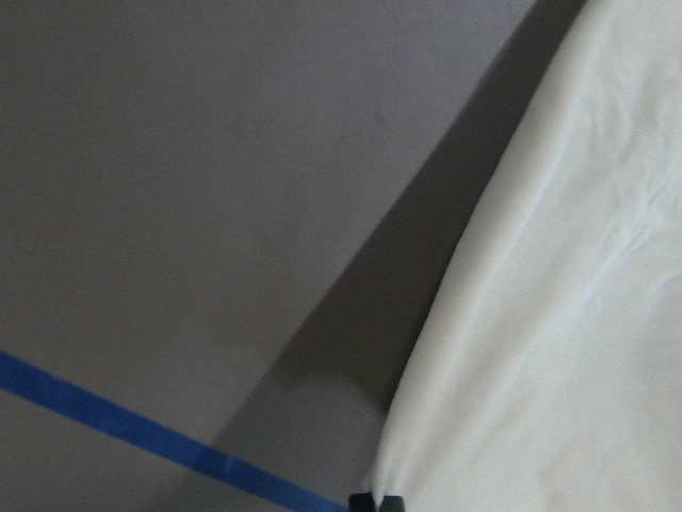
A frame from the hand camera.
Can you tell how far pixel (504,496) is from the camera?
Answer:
24.2 cm
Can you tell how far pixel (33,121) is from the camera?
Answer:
12.6 cm
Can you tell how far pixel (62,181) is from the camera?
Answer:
13.2 cm
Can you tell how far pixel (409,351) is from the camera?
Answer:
19.9 cm
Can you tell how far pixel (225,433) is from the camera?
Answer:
17.3 cm
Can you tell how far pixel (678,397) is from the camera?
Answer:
29.0 cm
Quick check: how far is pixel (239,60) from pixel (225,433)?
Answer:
12.2 cm
